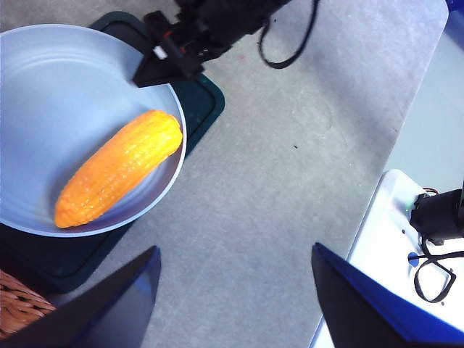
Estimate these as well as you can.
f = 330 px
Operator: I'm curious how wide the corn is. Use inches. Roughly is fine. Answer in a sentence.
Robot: The span of the corn from edge to edge is 2 inches.
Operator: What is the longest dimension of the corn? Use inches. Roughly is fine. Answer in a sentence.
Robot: Along its longest axis, the corn measures 6 inches.
